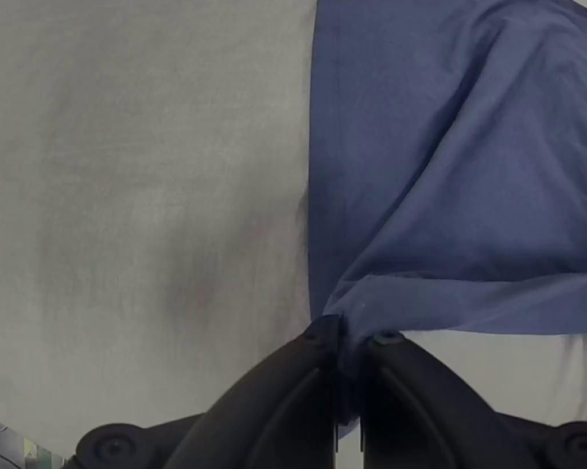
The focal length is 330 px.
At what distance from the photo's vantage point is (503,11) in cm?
24.2

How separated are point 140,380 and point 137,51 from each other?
0.797 ft

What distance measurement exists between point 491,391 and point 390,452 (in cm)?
11.7

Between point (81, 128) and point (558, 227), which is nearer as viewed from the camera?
point (558, 227)

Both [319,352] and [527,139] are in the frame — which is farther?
[527,139]

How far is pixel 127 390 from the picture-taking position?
0.495ft

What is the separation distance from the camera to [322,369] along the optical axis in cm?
8.4

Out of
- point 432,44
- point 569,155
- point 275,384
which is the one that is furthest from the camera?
point 432,44

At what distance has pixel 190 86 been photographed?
21.4 cm

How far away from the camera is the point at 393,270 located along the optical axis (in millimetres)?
167

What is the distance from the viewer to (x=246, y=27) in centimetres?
23.7

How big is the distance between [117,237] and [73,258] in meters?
0.034

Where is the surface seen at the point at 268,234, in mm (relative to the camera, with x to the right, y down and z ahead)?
(-13, 0, 178)

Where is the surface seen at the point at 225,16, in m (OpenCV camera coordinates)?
(-0.068, -0.188, 0.243)

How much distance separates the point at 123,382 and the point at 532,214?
0.265 meters

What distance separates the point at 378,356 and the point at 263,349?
8.9 cm

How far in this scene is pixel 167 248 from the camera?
0.176 metres

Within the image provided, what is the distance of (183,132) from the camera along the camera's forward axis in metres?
0.200

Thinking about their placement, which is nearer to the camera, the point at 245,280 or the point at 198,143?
the point at 245,280

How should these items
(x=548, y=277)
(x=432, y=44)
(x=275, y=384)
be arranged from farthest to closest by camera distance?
(x=432, y=44), (x=548, y=277), (x=275, y=384)

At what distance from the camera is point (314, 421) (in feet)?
0.263

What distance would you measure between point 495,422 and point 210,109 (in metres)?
0.220

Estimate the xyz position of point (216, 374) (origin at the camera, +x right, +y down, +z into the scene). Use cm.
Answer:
(-4.0, 7.0, 15.5)
